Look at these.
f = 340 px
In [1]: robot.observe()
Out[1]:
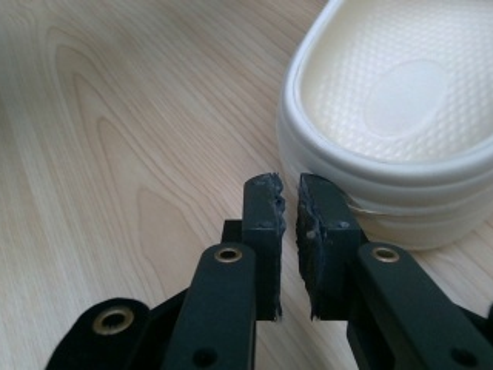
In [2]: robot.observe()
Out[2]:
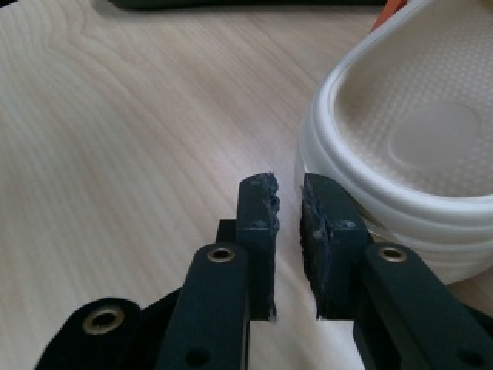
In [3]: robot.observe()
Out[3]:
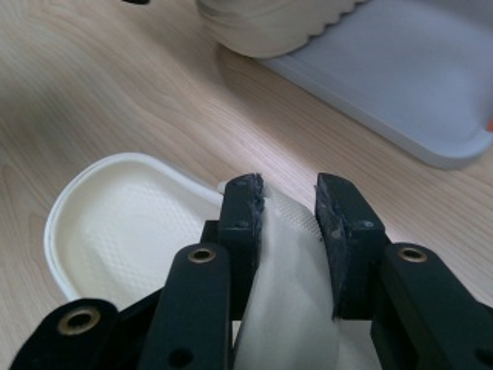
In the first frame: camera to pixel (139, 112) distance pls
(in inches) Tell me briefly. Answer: The distance between the lens and pixel (139, 112) is 7.4 inches.
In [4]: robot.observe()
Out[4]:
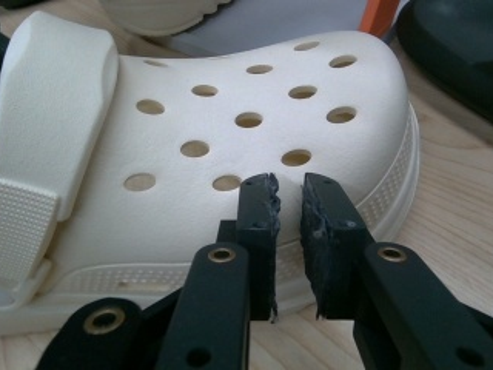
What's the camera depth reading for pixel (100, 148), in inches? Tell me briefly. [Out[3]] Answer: Along the camera's viewing axis, pixel (100, 148) is 10.0 inches out.
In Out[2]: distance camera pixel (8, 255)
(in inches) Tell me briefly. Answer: The camera is separated from pixel (8, 255) by 6.5 inches.
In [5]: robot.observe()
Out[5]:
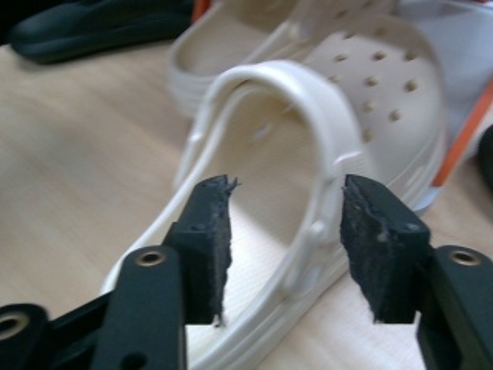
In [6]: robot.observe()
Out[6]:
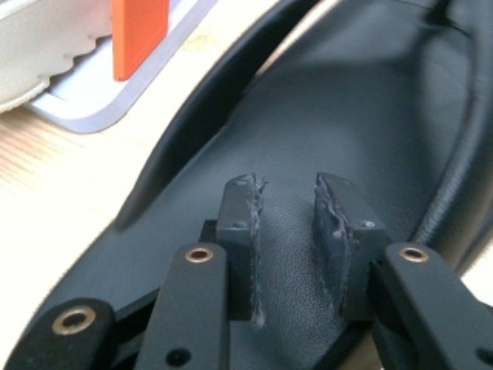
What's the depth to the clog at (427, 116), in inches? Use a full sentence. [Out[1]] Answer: Looking through the camera, the clog at (427, 116) is about 3.8 inches away.
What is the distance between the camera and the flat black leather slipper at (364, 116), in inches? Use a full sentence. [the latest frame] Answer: Looking through the camera, the flat black leather slipper at (364, 116) is about 5.2 inches away.
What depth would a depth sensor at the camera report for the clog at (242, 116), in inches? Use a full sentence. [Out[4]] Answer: The estimated depth of the clog at (242, 116) from the camera is 5.3 inches.
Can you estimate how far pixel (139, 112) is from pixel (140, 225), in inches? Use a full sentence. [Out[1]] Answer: Measured point to point, pixel (140, 225) and pixel (139, 112) are 2.8 inches apart.
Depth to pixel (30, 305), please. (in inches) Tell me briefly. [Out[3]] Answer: The depth of pixel (30, 305) is 8.2 inches.
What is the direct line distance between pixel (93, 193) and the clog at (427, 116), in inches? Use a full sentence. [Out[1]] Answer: A straight line from pixel (93, 193) to the clog at (427, 116) would be 5.8 inches long.
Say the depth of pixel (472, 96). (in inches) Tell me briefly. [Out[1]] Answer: The camera is separated from pixel (472, 96) by 3.7 inches.
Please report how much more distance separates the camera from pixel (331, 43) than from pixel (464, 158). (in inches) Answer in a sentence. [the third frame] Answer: The depth of pixel (331, 43) minus the depth of pixel (464, 158) comes out to 2.5 inches.
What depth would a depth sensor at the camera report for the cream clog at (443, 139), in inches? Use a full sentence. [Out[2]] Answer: The cream clog at (443, 139) has a depth from the camera of 3.9 inches.
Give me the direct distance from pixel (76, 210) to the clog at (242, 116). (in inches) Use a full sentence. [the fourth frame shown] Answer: The 3D distance between pixel (76, 210) and the clog at (242, 116) comes to 2.7 inches.
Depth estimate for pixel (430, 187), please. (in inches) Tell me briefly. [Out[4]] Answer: Pixel (430, 187) sits 6.2 inches from the camera.
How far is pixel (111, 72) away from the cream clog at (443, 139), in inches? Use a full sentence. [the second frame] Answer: The distance separating pixel (111, 72) and the cream clog at (443, 139) is roughly 8.3 inches.
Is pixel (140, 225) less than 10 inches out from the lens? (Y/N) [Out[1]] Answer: Y
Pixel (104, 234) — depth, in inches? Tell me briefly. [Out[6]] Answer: The scene depth at pixel (104, 234) is 5.5 inches.
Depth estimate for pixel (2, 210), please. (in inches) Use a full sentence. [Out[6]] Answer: From where the picture was taken, pixel (2, 210) is about 6.4 inches away.
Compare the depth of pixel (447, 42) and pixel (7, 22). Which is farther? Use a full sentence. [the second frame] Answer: Comparing how far pixel (447, 42) and pixel (7, 22) are from the camera, the farther is pixel (7, 22).
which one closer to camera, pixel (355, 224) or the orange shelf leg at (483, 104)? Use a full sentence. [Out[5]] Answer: Pixel (355, 224) and the orange shelf leg at (483, 104) differ in depth, and the closer of them is pixel (355, 224).
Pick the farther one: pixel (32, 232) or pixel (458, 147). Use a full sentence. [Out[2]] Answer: Between pixel (458, 147) and pixel (32, 232), the one that lies farther from the camera is pixel (32, 232).
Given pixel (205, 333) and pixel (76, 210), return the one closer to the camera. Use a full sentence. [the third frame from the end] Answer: Between pixel (205, 333) and pixel (76, 210), the lens is nearest to pixel (205, 333).
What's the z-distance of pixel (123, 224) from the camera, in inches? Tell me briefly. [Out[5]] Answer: The camera sees pixel (123, 224) at a depth of 9.9 inches.
